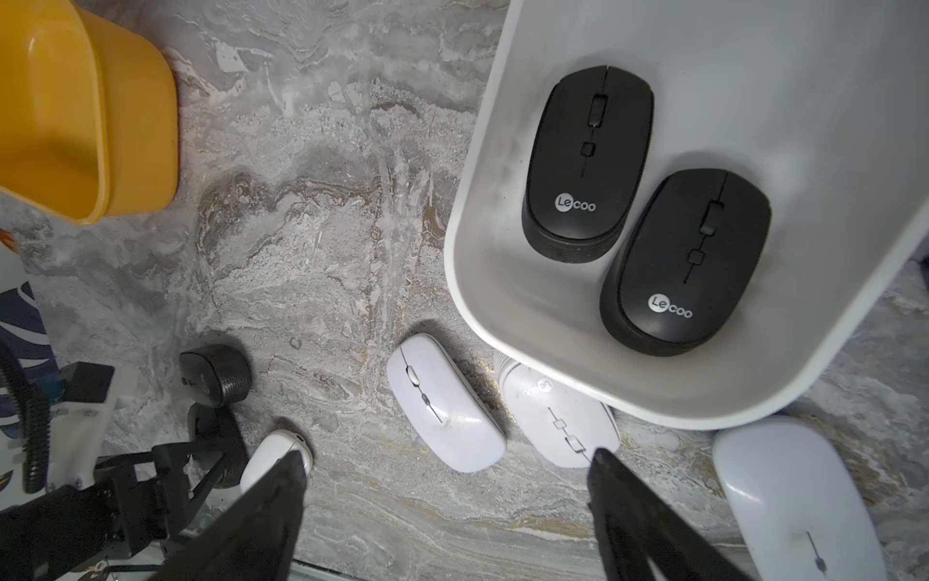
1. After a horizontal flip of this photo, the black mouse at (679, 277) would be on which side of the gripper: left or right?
Left.
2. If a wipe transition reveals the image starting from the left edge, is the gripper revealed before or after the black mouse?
Before.
